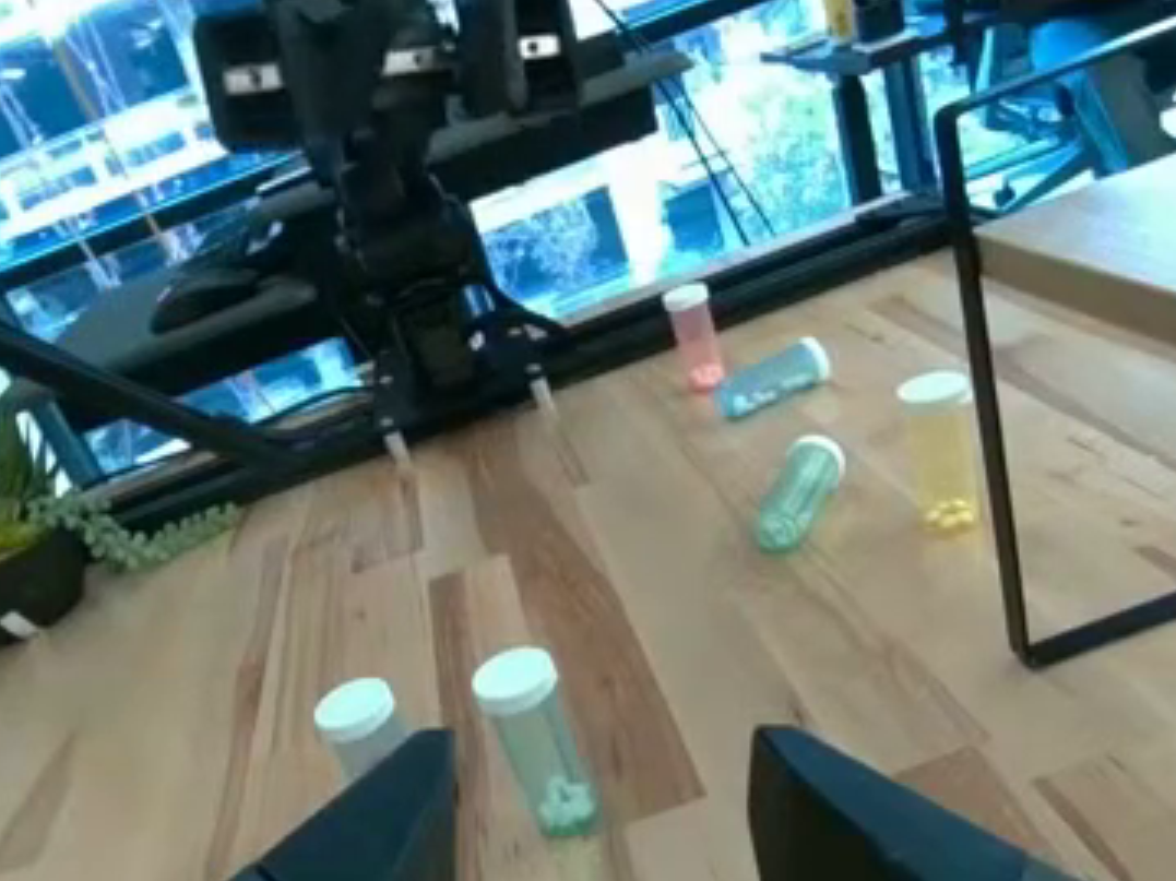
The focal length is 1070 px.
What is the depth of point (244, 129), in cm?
50.8
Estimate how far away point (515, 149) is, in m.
1.024
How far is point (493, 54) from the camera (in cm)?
51.5
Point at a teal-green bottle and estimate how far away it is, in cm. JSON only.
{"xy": [532, 735], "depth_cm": 33.5}
